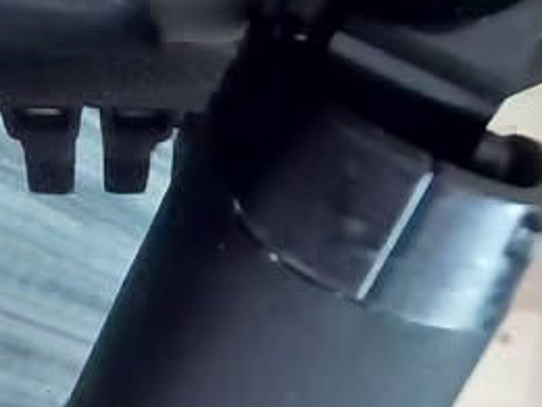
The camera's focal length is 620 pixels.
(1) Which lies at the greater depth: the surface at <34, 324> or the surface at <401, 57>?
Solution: The surface at <34, 324>.
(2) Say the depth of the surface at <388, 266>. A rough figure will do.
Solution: 0.05 metres.
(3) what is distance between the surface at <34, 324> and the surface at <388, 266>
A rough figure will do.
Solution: 0.49 metres.
